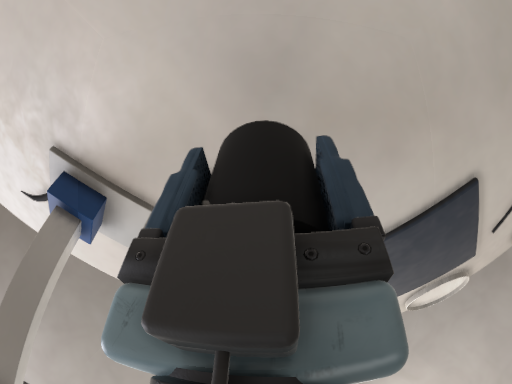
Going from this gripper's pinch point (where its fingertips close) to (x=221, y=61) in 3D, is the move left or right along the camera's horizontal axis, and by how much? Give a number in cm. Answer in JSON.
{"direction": "left", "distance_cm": 3.6}

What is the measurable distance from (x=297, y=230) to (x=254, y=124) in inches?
3.73

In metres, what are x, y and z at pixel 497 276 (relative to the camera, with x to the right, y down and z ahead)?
(1.815, 0.635, 0.912)

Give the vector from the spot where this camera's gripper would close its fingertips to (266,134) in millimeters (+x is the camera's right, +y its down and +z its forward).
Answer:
(4, -14, -9)

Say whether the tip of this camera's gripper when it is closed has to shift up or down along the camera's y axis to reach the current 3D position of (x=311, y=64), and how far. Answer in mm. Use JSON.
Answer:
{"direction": "up", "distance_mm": 95}

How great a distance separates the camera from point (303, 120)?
225 millimetres

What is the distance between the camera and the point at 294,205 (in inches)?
4.03

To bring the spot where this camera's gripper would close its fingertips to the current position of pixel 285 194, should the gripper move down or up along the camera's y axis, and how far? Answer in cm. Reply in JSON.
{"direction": "down", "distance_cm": 2.5}

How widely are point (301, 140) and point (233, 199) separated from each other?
8.4cm

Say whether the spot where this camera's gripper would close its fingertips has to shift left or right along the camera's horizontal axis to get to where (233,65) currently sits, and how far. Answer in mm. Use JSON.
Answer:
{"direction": "left", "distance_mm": 24}

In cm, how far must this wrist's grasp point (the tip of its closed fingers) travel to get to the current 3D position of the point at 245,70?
9.8

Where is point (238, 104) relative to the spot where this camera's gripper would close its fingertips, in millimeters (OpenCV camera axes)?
(-21, -64, 60)

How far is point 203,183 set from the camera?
149mm

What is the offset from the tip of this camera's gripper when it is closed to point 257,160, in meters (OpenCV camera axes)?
(-0.002, 0.006, -0.031)

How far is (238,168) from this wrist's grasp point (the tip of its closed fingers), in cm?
3.7

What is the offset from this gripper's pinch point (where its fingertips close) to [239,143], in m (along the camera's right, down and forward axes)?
(-0.014, -0.008, -0.010)

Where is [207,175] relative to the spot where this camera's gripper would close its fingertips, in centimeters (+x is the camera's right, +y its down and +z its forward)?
(-3.7, 1.2, 0.0)

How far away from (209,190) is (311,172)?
0.206ft

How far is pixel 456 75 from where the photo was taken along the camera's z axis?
16.2cm

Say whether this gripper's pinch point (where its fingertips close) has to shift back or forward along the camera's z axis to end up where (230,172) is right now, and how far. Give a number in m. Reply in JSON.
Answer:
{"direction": "back", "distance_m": 0.032}
